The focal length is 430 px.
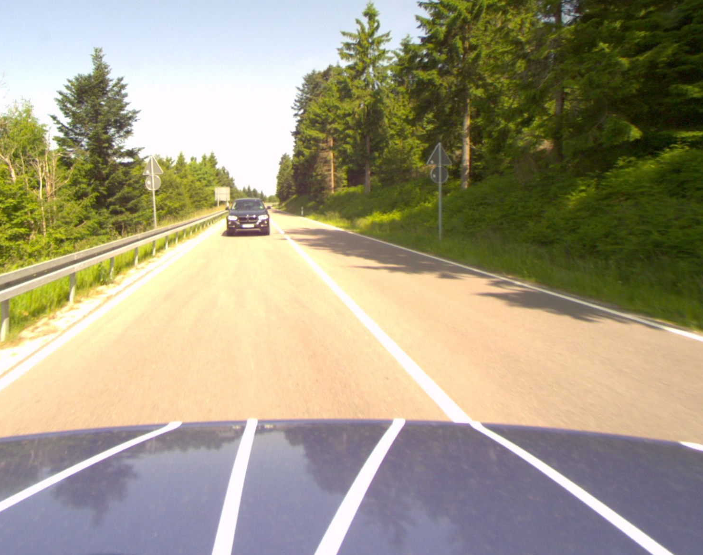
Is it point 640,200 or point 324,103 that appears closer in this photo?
point 640,200

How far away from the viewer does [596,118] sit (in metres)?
15.4

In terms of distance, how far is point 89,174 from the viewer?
26.4 m

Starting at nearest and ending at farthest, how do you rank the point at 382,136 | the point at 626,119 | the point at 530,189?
the point at 626,119
the point at 530,189
the point at 382,136

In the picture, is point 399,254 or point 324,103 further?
point 324,103

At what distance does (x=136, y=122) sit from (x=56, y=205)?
41.9 ft

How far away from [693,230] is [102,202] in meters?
29.8

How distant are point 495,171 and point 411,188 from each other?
36.3 feet

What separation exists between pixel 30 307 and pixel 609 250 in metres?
12.1

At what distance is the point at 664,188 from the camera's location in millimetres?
12170

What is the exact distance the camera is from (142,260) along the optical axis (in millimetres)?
11226

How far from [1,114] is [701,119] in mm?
28235

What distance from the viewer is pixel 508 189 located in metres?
16.9

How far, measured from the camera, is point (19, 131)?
20033 mm

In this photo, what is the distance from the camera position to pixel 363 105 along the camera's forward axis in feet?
127

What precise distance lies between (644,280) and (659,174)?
3720 millimetres

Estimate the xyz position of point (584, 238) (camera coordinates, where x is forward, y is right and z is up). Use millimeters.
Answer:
(12170, 5434, 1056)

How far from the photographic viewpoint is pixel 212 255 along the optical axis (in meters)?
13.0

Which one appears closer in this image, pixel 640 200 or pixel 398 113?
pixel 640 200

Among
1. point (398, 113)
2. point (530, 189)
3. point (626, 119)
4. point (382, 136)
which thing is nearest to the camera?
point (626, 119)

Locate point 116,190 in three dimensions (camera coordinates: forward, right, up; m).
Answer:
(27.00, -16.31, 5.72)

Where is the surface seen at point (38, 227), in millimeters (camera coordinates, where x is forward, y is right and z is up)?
(16461, -13678, 1949)

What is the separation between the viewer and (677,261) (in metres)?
10.1
